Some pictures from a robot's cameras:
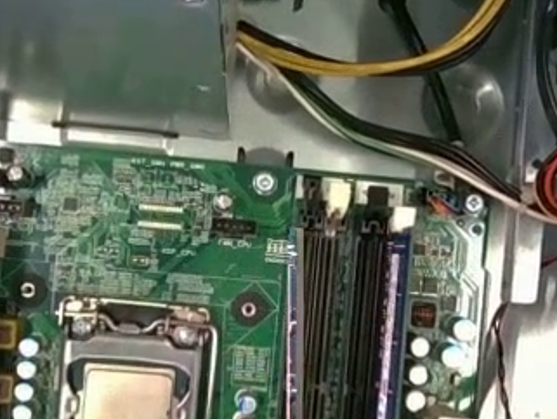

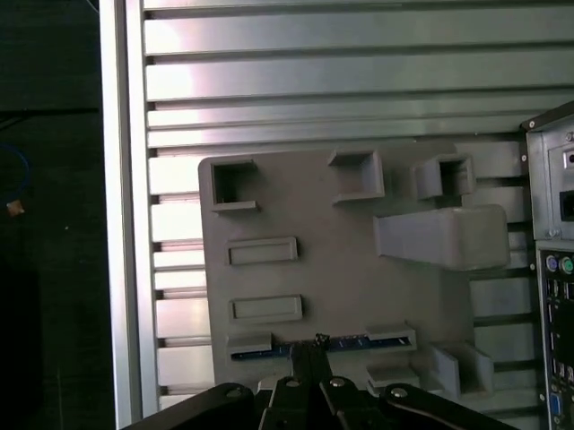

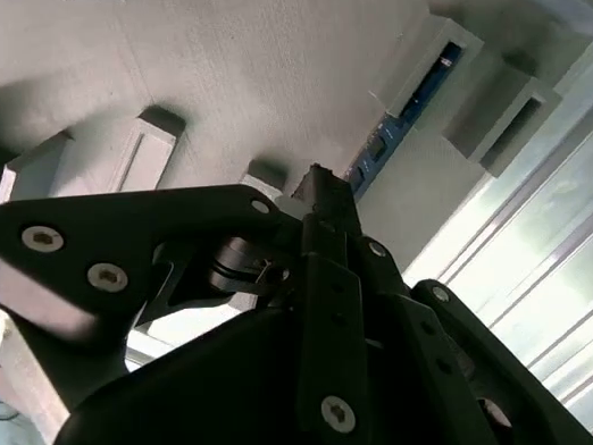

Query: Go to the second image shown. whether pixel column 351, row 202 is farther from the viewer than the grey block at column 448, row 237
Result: yes
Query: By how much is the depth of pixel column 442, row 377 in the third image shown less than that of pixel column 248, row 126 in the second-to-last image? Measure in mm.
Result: 216mm
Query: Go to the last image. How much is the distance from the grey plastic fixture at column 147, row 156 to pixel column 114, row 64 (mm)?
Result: 36mm
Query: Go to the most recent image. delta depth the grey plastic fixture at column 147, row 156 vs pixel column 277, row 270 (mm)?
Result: 64mm
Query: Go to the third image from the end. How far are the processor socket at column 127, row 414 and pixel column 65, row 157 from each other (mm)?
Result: 89mm
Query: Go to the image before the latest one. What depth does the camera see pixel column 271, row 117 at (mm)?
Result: 300mm
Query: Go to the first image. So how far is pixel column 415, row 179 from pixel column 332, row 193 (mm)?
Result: 37mm
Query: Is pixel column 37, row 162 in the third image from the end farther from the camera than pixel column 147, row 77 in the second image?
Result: no
